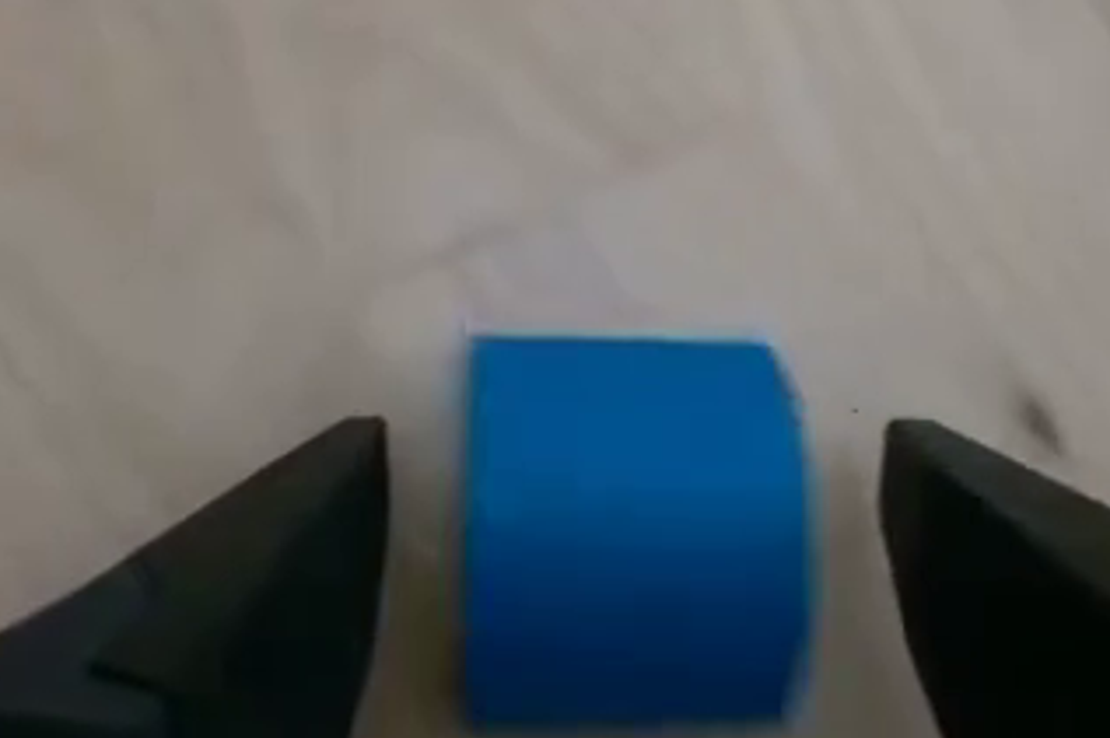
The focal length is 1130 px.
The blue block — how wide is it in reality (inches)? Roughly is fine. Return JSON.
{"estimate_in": 1}
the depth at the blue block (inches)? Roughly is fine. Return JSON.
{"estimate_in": 4}
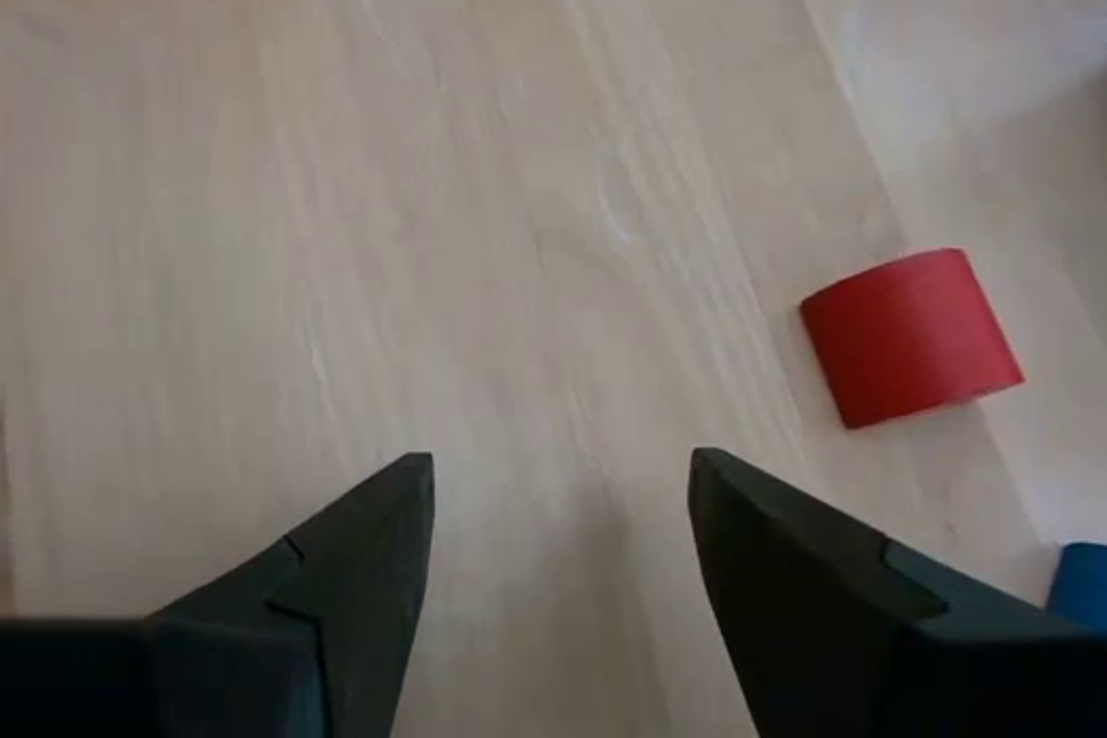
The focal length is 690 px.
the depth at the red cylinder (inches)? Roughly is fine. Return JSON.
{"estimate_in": 5}
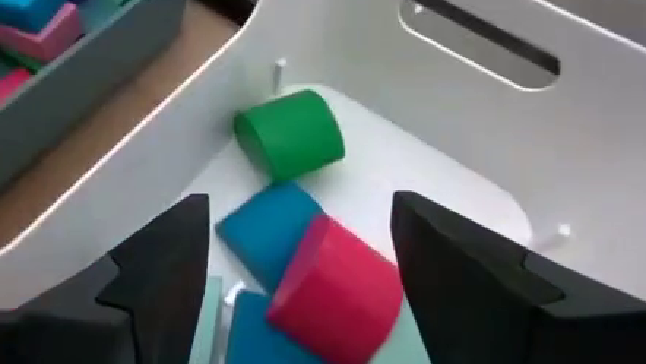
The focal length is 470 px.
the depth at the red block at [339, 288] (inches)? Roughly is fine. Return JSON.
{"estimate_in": 5}
